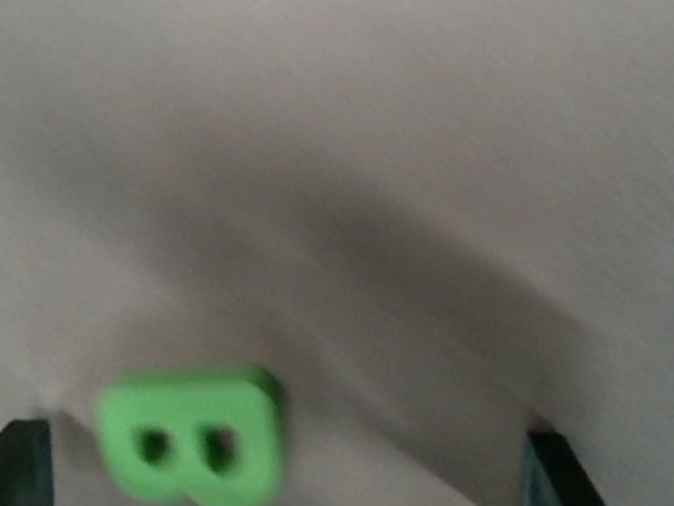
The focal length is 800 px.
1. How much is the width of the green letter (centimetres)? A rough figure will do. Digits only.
3
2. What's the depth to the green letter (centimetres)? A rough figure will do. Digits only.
14
